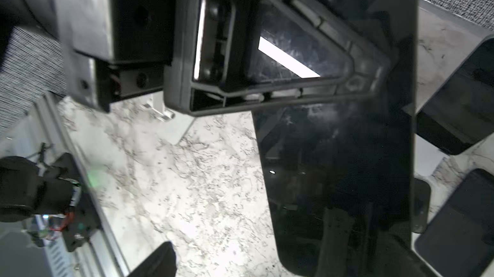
How should I move, left or right, to get my gripper in line with the dark phone at [483, 211]? right
How far is the dark phone at [483, 211] beyond where the jaws currently end, along the gripper axis? (Unit: centimeters) 14.8
